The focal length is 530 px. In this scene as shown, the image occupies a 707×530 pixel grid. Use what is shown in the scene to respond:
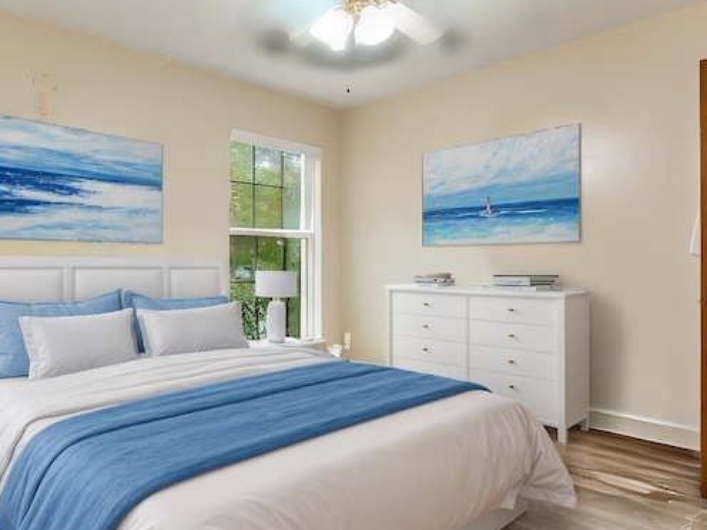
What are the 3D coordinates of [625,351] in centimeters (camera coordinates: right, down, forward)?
(176, 56, 353)

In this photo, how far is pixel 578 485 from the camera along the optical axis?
2730 millimetres

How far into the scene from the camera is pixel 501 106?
4.09 m

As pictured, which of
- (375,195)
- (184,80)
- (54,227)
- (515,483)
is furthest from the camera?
(375,195)

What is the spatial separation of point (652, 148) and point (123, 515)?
3490 mm

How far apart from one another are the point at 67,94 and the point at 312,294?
102 inches

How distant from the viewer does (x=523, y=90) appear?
397 centimetres

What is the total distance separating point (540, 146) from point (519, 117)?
29 centimetres

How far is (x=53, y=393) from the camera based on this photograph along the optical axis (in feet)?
7.14

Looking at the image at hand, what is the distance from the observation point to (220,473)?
148 centimetres

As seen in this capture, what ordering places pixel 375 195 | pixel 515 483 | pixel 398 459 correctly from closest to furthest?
pixel 398 459, pixel 515 483, pixel 375 195

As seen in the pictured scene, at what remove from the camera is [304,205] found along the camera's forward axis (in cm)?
494

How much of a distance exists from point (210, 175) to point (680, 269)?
3.28 meters

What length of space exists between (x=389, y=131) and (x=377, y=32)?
2.14 metres

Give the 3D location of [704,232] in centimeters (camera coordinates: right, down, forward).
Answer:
(166, -15, 259)

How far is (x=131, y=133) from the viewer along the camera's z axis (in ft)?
11.9

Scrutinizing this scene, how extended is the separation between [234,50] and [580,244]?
275cm

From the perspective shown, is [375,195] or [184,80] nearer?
[184,80]

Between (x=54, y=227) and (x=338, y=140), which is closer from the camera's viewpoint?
(x=54, y=227)

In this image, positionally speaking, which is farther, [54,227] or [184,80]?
[184,80]

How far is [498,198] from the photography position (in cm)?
408

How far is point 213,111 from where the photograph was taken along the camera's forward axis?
4.13m

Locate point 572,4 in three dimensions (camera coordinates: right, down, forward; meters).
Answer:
(1.27, -1.51, 3.17)
